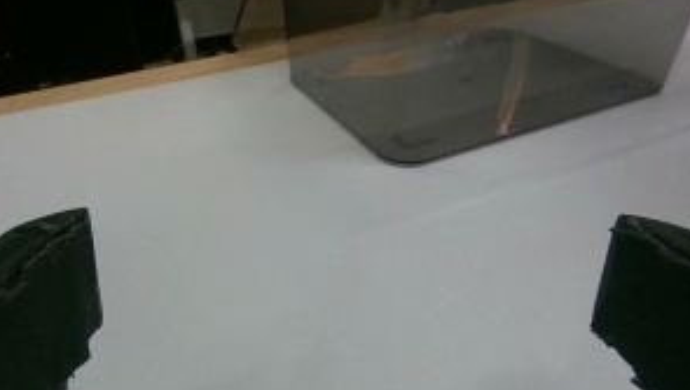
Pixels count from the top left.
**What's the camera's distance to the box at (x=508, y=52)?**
28.4 centimeters

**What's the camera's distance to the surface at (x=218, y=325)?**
19.9 centimeters

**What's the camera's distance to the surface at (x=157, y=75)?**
42.1 centimeters

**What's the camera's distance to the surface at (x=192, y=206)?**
26.5 centimeters

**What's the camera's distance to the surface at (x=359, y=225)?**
25.2 centimeters

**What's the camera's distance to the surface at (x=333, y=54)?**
31.7 centimeters

